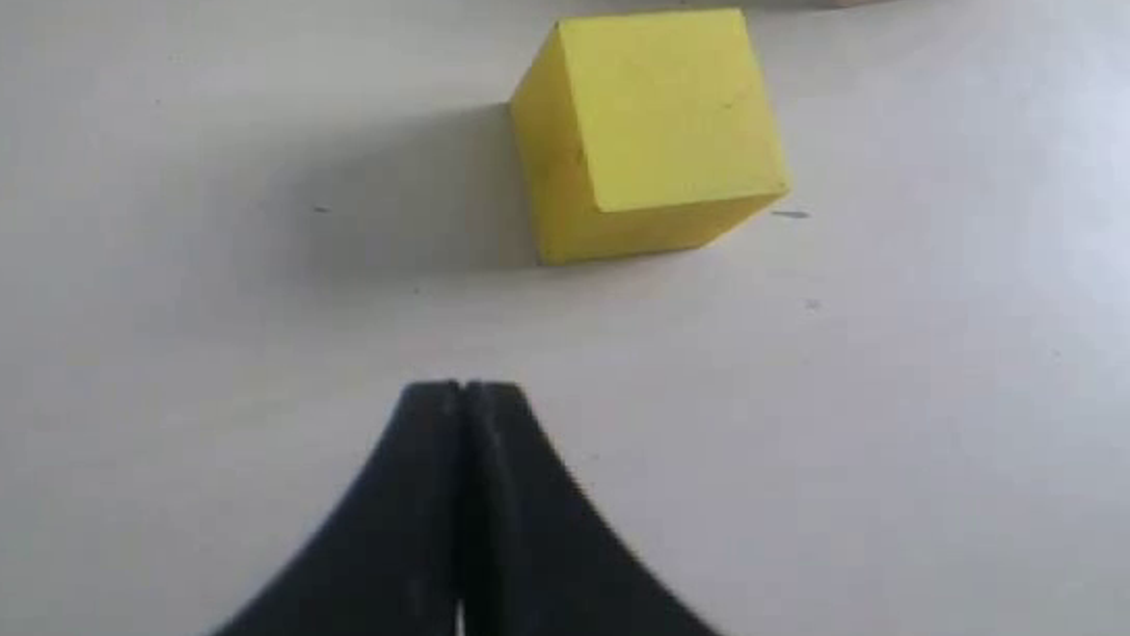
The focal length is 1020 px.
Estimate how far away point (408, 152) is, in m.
0.340
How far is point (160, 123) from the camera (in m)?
0.327
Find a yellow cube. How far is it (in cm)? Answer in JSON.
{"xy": [642, 119], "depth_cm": 29.1}
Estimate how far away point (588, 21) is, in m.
0.298
